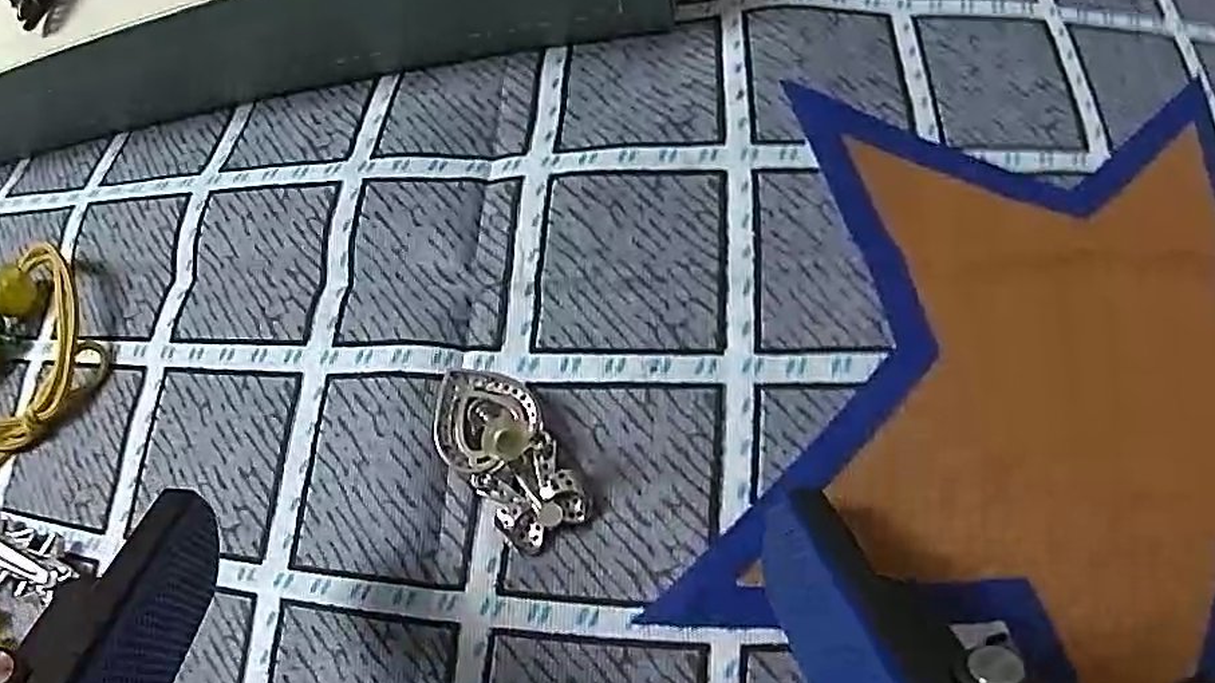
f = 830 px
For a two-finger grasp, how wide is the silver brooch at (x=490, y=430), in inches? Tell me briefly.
Approximately 0.6 inches.

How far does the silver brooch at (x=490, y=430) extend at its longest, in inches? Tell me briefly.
Around 1.3 inches long.

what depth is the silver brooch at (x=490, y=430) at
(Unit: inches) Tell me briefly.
Roughly 5.3 inches from the viewpoint.

